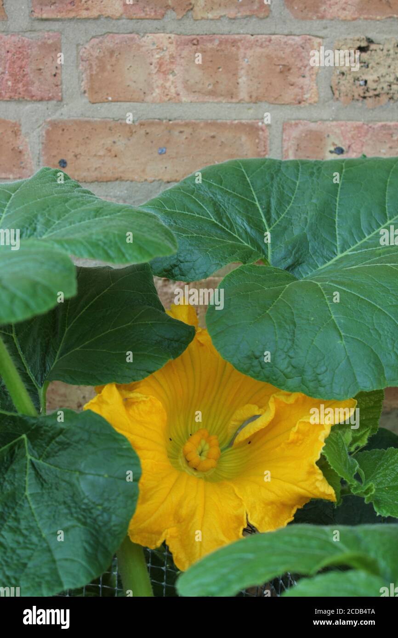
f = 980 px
[request] Measure how far the yellow pumpkin flower at (215, 449) and the weathered brick at (201, 80) are from each other. (Unit: mm)
[reply] 399
[request] Roughly how long would you say the weathered brick at (201, 80) is? (Unit: mm)
[reply] 222
[request] What does the yellow pumpkin flower at (215, 449) measure across? (Unit: mm)
[reply] 169
[request] Between the yellow pumpkin flower at (215, 449) and the weathered brick at (201, 80), what's closest to the camera?
[reply] yellow pumpkin flower
